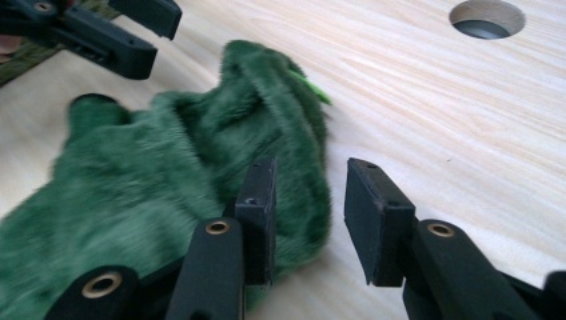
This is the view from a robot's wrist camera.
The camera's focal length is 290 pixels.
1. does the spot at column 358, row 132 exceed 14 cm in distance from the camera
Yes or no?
yes
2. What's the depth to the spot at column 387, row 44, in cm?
21.8 cm
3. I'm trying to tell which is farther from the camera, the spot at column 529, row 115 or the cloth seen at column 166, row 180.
the spot at column 529, row 115
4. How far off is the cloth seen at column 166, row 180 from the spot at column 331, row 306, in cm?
9.4 cm
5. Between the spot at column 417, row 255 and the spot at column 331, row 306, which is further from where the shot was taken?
the spot at column 331, row 306
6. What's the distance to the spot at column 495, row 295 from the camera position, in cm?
4.9 cm
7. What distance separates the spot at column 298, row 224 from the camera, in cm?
10.9 cm
